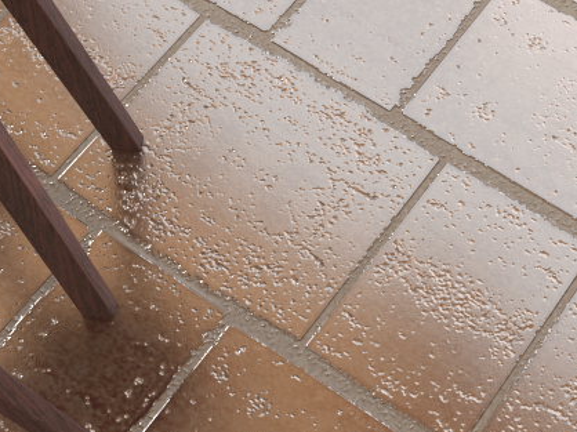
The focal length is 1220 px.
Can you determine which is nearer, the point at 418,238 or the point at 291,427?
the point at 291,427

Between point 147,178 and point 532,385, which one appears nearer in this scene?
point 532,385

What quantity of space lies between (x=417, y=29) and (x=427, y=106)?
0.16 m

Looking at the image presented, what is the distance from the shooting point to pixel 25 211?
5.58 feet

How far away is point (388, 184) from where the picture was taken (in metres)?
2.05

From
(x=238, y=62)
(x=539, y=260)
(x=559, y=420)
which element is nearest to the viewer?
(x=559, y=420)

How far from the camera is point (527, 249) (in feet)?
6.50

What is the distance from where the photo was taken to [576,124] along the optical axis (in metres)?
2.08

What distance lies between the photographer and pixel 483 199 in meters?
2.03

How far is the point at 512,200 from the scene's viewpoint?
2.02 m

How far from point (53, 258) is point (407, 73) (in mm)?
719

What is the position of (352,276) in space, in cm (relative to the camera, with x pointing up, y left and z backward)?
(-10, -10, -198)

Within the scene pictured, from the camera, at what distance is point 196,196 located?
2.06 metres

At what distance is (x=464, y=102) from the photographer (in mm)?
2115

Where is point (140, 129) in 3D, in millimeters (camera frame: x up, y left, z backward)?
(149, 254, -2126)

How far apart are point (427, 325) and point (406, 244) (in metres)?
0.14

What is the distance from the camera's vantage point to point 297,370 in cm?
191

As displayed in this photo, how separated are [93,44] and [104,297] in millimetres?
522

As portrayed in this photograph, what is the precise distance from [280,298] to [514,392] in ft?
1.31

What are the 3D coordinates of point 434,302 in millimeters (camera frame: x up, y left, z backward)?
(-139, -234, -1950)

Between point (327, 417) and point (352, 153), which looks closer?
point (327, 417)

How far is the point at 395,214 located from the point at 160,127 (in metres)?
0.44

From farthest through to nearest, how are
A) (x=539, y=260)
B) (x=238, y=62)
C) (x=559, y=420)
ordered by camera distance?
(x=238, y=62), (x=539, y=260), (x=559, y=420)
